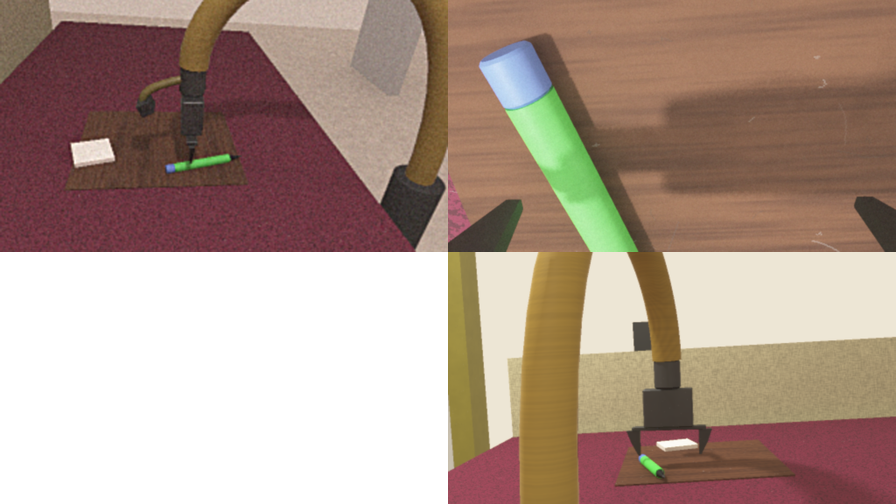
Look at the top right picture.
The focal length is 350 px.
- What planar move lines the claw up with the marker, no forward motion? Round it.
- 0.04 m to the left, then 0.02 m up.
